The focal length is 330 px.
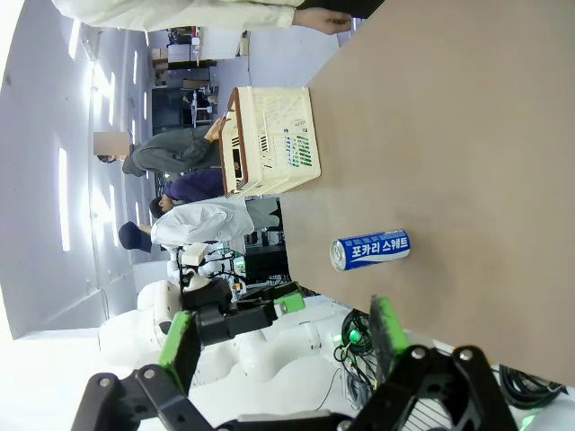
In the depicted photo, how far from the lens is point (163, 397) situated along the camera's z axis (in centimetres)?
8.3

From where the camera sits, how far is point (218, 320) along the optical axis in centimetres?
43.4

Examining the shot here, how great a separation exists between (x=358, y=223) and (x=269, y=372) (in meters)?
0.52

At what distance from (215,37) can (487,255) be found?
5.23 metres

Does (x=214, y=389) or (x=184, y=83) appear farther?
(x=184, y=83)

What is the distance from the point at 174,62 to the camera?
17.393 feet

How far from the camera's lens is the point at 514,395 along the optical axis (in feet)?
1.29

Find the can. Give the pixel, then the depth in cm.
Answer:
(370, 250), 50.2 cm

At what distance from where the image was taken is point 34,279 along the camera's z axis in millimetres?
2014

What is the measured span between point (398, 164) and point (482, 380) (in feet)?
1.61

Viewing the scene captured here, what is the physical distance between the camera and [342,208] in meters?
0.75

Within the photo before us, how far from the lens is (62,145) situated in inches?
109.94

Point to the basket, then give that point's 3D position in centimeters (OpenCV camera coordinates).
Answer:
(269,138), at (-4.7, -20.8, 78.9)

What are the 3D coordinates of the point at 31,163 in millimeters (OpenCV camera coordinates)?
(-2187, -501, 2137)

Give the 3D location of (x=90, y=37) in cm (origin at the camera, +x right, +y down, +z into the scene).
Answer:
(-268.8, -251.9, 332.9)

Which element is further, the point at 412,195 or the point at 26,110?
the point at 26,110

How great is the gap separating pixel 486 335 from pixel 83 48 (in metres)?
4.71

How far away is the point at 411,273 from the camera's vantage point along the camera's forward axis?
527 millimetres

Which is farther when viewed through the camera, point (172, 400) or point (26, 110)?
point (26, 110)
